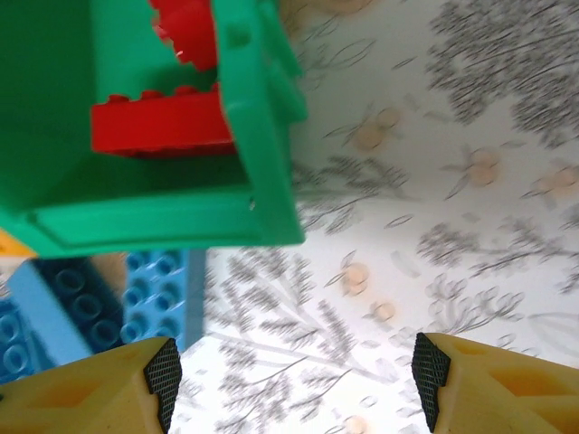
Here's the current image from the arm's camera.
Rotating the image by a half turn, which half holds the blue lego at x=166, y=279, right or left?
Right.
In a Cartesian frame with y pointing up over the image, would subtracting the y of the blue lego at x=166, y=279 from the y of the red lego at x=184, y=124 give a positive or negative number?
Positive.
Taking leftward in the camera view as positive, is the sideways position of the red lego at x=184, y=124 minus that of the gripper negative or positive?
Positive.
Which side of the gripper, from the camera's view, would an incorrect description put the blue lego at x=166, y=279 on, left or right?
Right.
